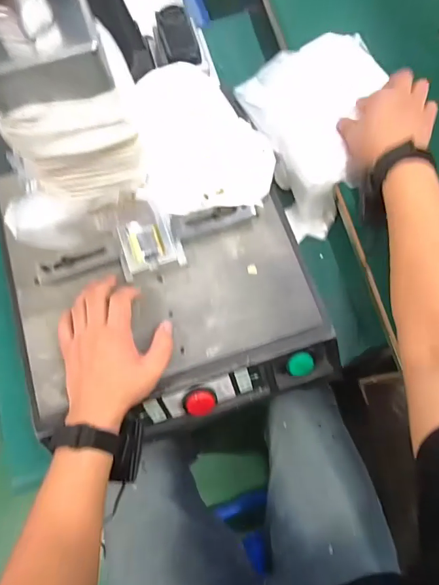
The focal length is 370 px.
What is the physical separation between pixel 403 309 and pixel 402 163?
6.59 inches

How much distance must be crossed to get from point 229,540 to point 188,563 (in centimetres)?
8.1

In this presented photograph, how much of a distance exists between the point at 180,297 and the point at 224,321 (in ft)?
0.214

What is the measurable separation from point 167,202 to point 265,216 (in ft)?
0.423

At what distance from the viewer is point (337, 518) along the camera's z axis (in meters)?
0.487

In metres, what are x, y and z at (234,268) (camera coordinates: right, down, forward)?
(0.023, -0.026, 0.497)

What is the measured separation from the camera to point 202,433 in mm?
1099

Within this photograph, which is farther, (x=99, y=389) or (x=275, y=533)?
(x=275, y=533)

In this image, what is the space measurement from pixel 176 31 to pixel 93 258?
1.145ft

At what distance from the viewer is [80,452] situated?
14.62 inches

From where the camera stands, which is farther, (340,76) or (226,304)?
(340,76)

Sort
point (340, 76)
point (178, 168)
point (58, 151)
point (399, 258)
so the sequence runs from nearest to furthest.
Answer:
point (58, 151) < point (399, 258) < point (178, 168) < point (340, 76)

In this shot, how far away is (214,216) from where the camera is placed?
0.502 meters

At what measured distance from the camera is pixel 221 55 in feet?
2.526

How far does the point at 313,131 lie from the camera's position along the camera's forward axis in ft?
1.912

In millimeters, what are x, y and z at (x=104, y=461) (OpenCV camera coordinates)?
(-120, 182, 390)

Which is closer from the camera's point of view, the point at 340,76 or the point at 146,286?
the point at 146,286

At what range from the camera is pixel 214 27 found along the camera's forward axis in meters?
0.784

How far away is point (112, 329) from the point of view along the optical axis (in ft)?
1.424

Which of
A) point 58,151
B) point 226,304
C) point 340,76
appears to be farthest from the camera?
point 340,76

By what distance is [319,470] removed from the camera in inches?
21.19

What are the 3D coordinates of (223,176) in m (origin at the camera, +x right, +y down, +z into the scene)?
(0.010, -0.149, 0.535)

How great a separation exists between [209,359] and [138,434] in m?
0.121
